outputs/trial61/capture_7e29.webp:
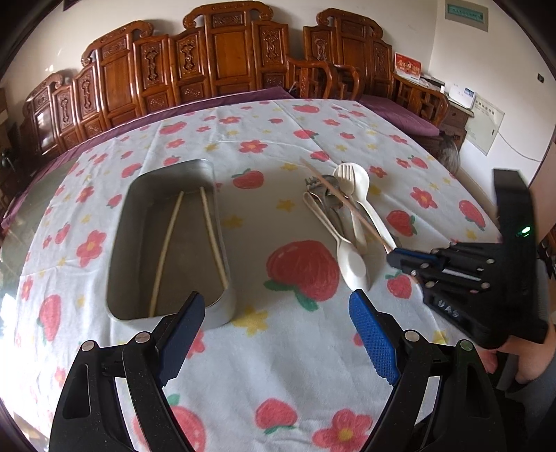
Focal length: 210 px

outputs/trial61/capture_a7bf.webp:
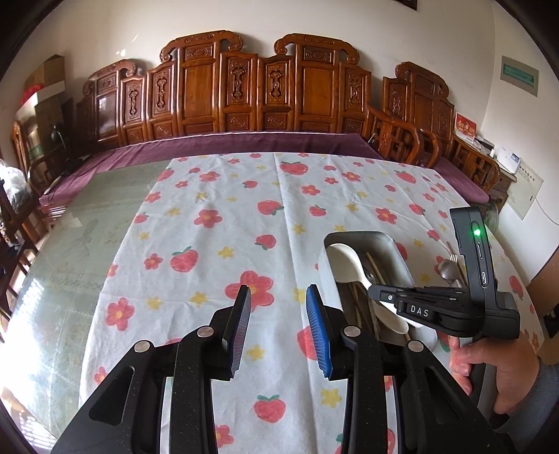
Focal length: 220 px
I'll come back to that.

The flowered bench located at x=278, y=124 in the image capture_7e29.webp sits 45.9cm from the camera.
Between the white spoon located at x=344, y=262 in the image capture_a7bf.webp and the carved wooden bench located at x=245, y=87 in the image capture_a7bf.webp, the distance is 119.2cm.
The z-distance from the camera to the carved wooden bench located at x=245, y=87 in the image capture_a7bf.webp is 101.6cm.
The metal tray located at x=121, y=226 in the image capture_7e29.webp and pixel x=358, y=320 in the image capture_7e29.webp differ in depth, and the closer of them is pixel x=358, y=320 in the image capture_7e29.webp.
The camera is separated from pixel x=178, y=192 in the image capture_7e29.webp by 29.4cm.
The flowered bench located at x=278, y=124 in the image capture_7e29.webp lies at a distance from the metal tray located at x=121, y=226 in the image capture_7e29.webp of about 40.6cm.
